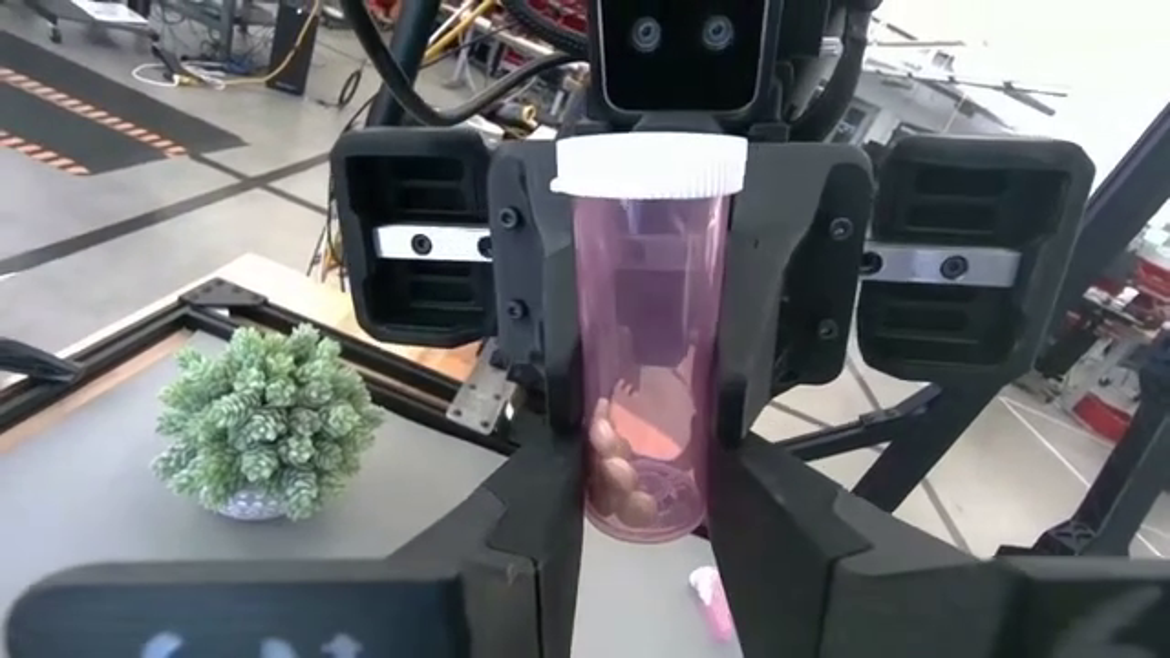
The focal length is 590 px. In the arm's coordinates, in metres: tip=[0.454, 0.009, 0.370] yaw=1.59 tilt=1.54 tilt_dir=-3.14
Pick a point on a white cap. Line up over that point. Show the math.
White cap: at (615, 165)
Where the gripper would land: (645, 437)
Error right in the picture ~ -0.026 m
Error up in the picture ~ -0.011 m (as if seen from straight overhead; perspective puts the point's pixel above the landing spot)
Picture right, in the arm's axes = (cos(yaw), sin(yaw)) = (cos(1.59), sin(1.59)) = (-0.019, 1.000)
Picture up, in the arm's axes = (-sin(yaw), cos(yaw)) = (-1.000, -0.019)
Move = error right * picture right + error up * picture up = -0.026 * (-0.019, 1.000) + (-0.011) * (-1.000, -0.019) = (0.011, -0.026) m
New position = tip + move = (0.454, 0.009) + (0.011, -0.026) = (0.465, -0.017) m
Distance to move = sqrt(0.011**2 + (-0.026)**2) = 0.028 m
Already lined up (within 0.02 m)? 0.028 >= 0.02, so no
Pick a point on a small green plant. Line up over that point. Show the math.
Small green plant: at (269, 419)
Where the gripper would land: (645, 437)
Error right in the picture ~ -0.145 m
Error up in the picture ~ 0.239 m
Picture right, in the arm's axes = (cos(yaw), sin(yaw)) = (cos(1.59), sin(1.59)) = (-0.019, 1.000)
Picture up, in the arm's axes = (-sin(yaw), cos(yaw)) = (-1.000, -0.019)
Move = error right * picture right + error up * picture up = -0.145 * (-0.019, 1.000) + 0.239 * (-1.000, -0.019) = (-0.236, -0.150) m
New position = tip + move = (0.454, 0.009) + (-0.236, -0.150) = (0.218, -0.141) m
Distance to move = sqrt((-0.236)**2 + (-0.150)**2) = 0.280 m
Already lined up (within 0.02 m)? 0.280 >= 0.02, so no
